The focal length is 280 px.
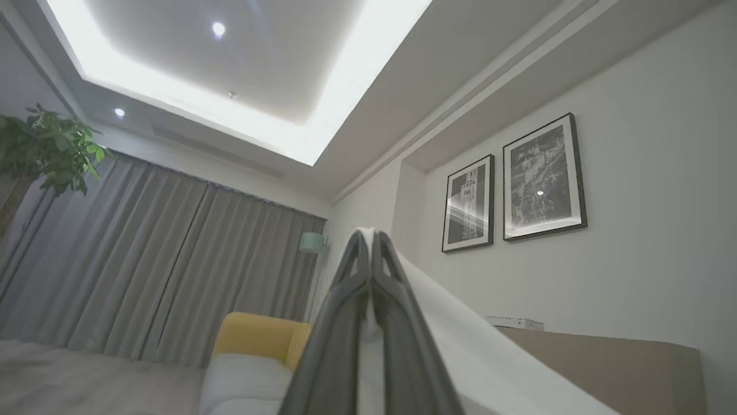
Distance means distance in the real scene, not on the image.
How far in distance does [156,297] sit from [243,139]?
1.92 meters

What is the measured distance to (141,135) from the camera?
3181 mm

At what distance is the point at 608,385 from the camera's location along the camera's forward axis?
718 millimetres

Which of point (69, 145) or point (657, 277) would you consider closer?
point (657, 277)

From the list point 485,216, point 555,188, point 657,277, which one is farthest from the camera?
point 485,216

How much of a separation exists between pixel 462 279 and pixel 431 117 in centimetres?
123.3

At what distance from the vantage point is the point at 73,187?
2255 mm

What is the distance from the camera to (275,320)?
2696 millimetres

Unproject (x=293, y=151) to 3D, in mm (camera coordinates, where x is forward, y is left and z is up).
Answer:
(3156, 840, 763)

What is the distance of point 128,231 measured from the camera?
2.94 m

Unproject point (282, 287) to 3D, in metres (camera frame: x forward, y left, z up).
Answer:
(3.583, 1.087, -0.872)

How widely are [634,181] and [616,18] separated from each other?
0.73 metres

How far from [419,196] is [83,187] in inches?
113.26

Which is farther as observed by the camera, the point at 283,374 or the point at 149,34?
the point at 149,34

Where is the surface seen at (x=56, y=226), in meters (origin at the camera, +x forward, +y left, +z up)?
(2.650, 3.120, -0.066)

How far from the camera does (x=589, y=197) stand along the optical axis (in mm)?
1223

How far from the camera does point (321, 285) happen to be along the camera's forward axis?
3.25 meters

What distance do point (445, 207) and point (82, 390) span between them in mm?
2780

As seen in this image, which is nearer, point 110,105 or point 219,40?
point 219,40

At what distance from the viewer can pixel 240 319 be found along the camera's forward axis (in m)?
2.56

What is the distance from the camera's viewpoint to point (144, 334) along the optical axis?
110.15 inches

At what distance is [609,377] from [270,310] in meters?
3.36

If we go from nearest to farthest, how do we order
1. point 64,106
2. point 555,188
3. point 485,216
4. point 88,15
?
point 555,188 < point 485,216 < point 88,15 < point 64,106
